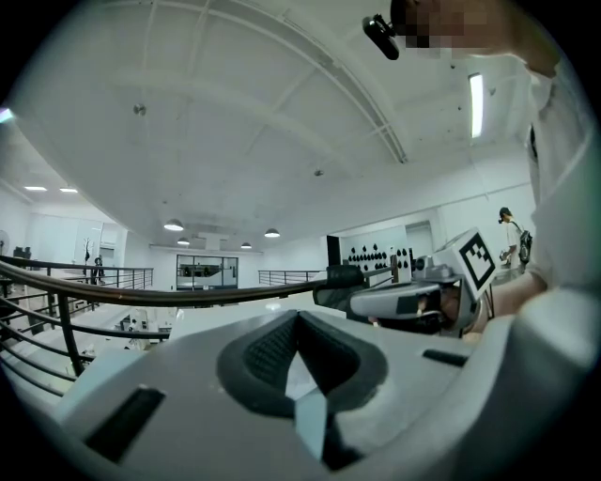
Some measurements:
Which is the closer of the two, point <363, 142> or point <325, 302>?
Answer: point <325, 302>
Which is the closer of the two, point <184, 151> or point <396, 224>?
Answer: point <184, 151>
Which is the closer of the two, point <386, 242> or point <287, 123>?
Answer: point <287, 123>
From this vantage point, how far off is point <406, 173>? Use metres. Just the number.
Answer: 2.81
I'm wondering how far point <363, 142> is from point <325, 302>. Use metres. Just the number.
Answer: 3.26
